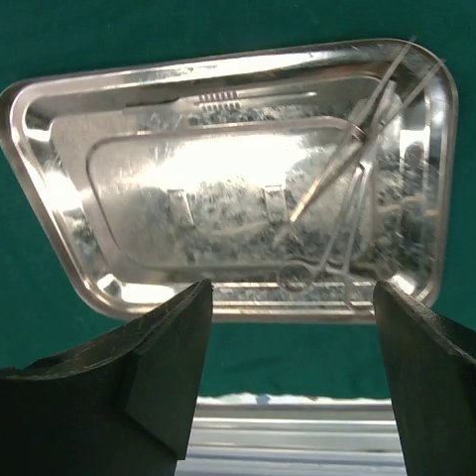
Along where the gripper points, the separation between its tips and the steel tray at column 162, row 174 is 10 centimetres.
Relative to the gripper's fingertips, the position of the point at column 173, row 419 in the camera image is lower.
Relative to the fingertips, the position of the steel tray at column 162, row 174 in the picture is higher.
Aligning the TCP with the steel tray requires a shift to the left.
